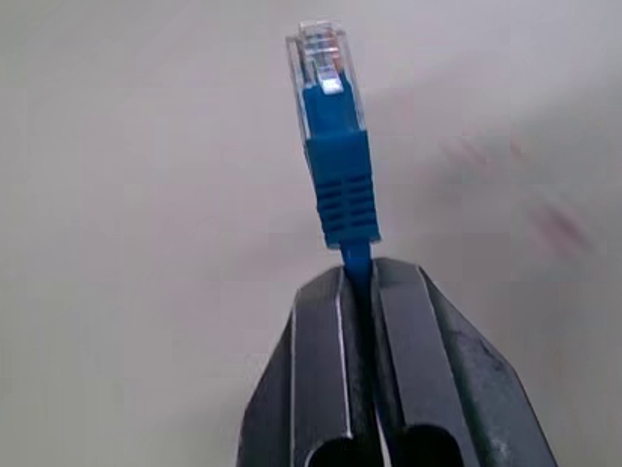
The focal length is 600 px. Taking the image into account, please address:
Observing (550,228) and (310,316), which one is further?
(550,228)

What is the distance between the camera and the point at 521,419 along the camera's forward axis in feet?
0.21

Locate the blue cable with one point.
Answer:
(332,150)

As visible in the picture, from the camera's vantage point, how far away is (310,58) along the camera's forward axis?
0.10 metres

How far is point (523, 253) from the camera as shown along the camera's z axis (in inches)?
5.81

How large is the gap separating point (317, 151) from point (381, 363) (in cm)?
3.6

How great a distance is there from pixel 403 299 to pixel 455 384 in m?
0.02

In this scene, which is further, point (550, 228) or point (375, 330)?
point (550, 228)

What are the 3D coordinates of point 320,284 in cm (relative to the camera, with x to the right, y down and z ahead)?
(0.2, 0.8, 9.4)

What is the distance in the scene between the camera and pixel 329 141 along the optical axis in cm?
9.2

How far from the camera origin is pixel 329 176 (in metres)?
0.09

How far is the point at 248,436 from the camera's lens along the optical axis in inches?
2.64

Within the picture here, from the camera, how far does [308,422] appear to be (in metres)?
0.07

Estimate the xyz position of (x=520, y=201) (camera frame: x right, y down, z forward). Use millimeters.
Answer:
(54, -8, 154)

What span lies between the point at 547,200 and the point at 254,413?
0.11 metres

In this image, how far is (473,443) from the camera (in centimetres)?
6.1
